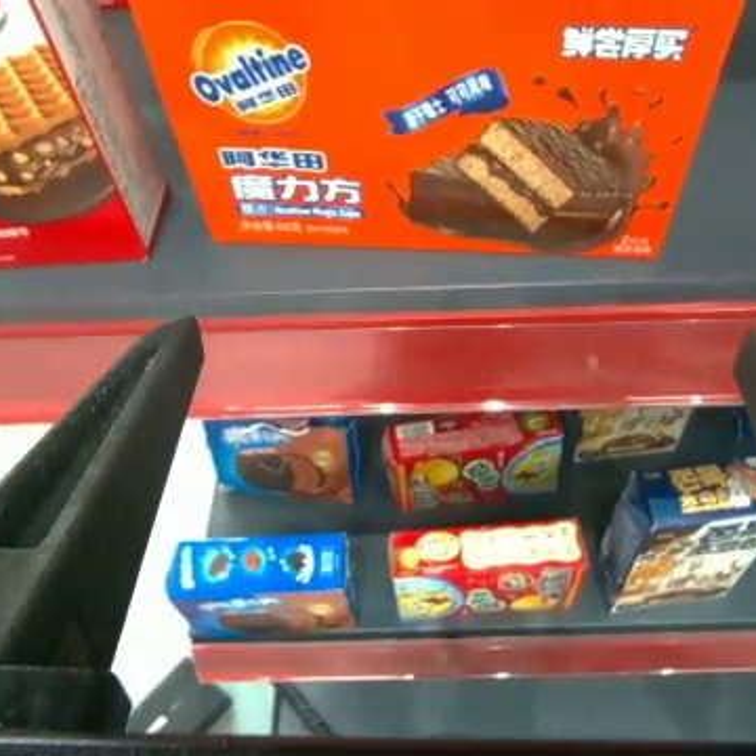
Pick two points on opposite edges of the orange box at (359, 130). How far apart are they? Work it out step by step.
Physical span: about 16.8 cm
Edge pixels: (175, 130), (698, 130)
Apparent span = 698 - 175 = 523 px
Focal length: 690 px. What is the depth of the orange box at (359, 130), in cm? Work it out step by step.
Depth = focal length * physical span / apparent span = 690 * 16.8 / 523 = 22.2 cm
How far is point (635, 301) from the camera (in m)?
0.25
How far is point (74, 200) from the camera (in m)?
0.24
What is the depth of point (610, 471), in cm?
63.8
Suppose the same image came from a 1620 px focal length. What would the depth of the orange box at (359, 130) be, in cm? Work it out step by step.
Depth = focal length * physical span / apparent span = 1620 * 16.8 / 523 = 52.0 cm
